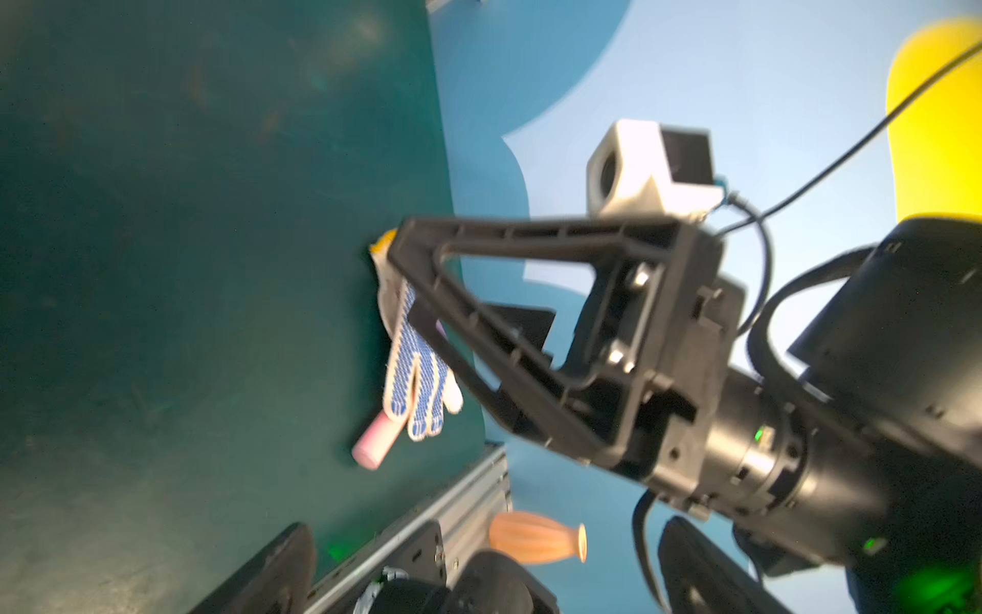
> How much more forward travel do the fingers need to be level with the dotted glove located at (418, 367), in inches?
approx. 8.4 inches
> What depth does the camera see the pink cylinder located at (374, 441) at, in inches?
approx. 11.6 inches
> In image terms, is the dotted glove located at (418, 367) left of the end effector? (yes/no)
yes
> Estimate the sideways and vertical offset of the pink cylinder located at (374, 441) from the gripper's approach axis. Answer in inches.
left by 3.7 inches / down by 5.0 inches
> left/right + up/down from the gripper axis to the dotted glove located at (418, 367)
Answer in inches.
left by 2.5 inches / down by 3.7 inches
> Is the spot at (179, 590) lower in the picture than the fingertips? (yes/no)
yes
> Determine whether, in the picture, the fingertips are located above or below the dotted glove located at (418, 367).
below
